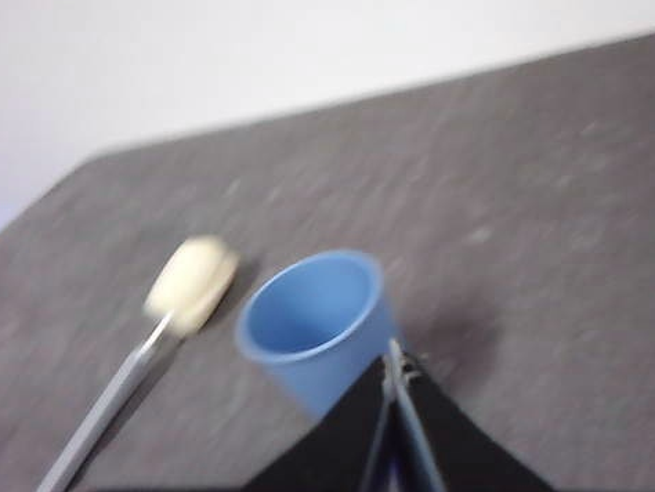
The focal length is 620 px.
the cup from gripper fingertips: 10.3 inches.
